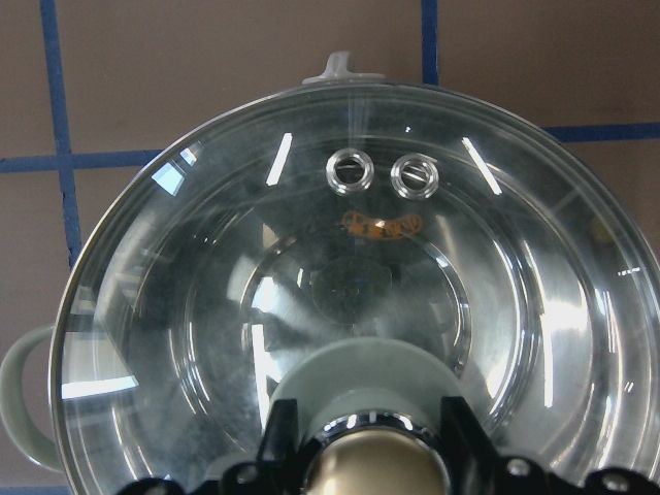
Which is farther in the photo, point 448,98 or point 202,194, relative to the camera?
point 202,194

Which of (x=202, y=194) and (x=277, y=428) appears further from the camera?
(x=202, y=194)

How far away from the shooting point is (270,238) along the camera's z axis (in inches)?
9.95

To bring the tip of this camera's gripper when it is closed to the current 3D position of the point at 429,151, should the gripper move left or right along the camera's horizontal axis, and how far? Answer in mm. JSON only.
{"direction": "right", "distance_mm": 29}

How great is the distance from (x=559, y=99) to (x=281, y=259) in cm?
19.9

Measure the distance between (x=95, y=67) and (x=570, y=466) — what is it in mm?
344

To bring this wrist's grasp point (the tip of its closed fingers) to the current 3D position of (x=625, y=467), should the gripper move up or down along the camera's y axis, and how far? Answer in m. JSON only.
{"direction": "down", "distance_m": 0.028}

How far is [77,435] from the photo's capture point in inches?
7.49

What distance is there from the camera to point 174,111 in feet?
1.002

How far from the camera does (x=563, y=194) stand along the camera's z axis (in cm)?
18.7

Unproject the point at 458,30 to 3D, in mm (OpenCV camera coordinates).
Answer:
(75, -132, 293)

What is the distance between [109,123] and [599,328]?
0.302 m

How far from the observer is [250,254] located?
253 millimetres

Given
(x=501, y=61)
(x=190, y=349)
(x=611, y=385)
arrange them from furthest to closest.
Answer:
(x=501, y=61), (x=190, y=349), (x=611, y=385)

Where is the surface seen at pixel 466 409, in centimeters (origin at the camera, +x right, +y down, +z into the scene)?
(3.9, 5.0, 14.3)

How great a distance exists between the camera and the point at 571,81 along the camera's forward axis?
0.295m

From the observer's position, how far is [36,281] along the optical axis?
0.324 metres

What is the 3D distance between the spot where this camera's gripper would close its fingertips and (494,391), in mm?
134

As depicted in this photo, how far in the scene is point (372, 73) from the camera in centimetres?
29.6

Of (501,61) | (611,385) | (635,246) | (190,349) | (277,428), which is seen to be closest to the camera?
(277,428)

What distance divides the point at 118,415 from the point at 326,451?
116 mm

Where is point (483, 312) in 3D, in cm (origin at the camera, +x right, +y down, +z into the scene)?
(8.1, 3.8, 26.3)

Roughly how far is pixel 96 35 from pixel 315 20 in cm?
13.9

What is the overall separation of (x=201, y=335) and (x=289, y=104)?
13.9cm

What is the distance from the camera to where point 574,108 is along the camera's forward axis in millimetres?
297

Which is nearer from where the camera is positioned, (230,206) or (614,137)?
(230,206)

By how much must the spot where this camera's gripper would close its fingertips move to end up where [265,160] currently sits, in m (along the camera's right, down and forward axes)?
(-0.041, -0.096, 0.044)
